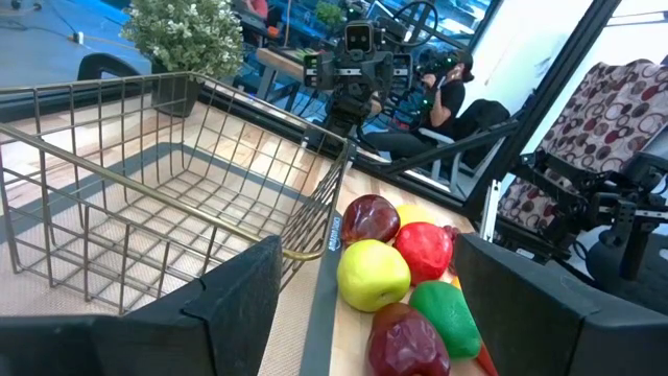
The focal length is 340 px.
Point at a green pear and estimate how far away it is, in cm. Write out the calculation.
Location: (372, 273)
Opposite edges: (339, 288), (403, 260)
Span in pixels = sqrt((403 - 339)^2 + (288 - 260)^2) = 70 px
Actual span ≈ 7.1 cm
Depth = focal length * actual span / span in pixels = 340 * 7.1 / 70 = 34.5 cm
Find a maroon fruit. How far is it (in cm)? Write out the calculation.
Location: (370, 215)
Opposite edges: (343, 220), (398, 217)
Span in pixels = sqrt((398 - 343)^2 + (220 - 217)^2) = 55 px
Actual span ≈ 7.2 cm
Depth = focal length * actual span / span in pixels = 340 * 7.2 / 55 = 44.5 cm
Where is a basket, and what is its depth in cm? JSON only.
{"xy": [100, 191], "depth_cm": 33.8}
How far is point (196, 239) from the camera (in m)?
0.34
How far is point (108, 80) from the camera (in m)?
0.30
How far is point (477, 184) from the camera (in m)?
0.84
